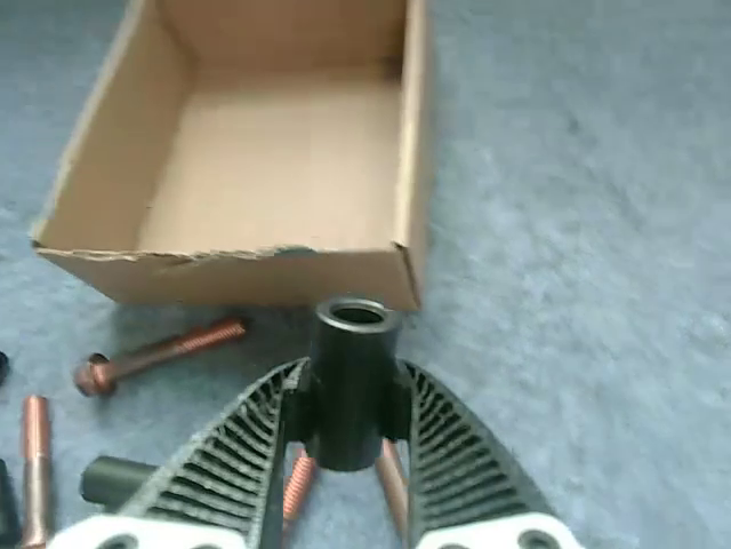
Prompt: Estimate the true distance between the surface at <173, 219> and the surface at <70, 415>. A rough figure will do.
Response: 0.10 m

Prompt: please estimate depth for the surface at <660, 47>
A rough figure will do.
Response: 0.26 m

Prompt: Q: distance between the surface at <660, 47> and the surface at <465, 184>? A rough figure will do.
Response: 0.13 m

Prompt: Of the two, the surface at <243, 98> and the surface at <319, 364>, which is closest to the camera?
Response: The surface at <319, 364>

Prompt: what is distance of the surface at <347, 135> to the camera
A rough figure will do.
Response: 0.27 m

